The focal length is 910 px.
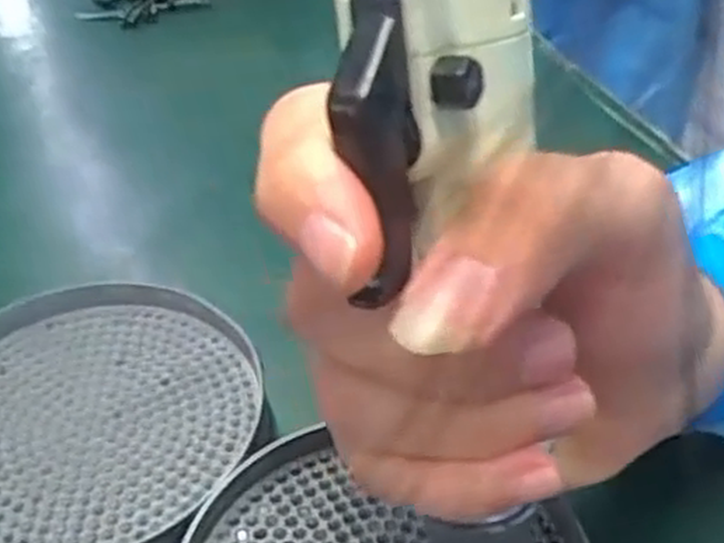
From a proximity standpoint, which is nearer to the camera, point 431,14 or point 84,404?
point 431,14

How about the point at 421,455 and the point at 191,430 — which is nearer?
the point at 421,455

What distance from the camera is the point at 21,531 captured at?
0.911ft

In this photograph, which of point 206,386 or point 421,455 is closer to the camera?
point 421,455

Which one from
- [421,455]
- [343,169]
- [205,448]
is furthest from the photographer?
[205,448]

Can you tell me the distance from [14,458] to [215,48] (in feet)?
0.980

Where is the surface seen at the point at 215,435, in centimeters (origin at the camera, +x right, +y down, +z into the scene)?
(-4.8, 5.4, 30.1)

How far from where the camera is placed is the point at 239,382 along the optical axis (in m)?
0.316

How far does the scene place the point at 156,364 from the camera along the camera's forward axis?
0.326 metres

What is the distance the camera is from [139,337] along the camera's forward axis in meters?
0.335

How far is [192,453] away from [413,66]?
0.181 metres

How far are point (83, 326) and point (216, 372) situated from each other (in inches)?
2.24

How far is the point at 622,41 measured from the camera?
72.8cm

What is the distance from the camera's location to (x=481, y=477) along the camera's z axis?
0.587ft

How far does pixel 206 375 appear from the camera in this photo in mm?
320

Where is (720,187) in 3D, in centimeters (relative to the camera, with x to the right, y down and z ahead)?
(11.0, -2.6, 27.4)

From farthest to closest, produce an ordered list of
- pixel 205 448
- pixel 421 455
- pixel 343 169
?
pixel 205 448
pixel 421 455
pixel 343 169

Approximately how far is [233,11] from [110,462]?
0.321 m

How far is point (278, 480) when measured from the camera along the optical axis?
0.936 feet

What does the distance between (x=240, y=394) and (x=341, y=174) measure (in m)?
0.174

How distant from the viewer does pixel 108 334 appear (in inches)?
13.29

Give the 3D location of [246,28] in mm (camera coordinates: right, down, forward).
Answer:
(-65, -138, 533)

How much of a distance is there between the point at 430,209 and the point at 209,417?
0.525ft
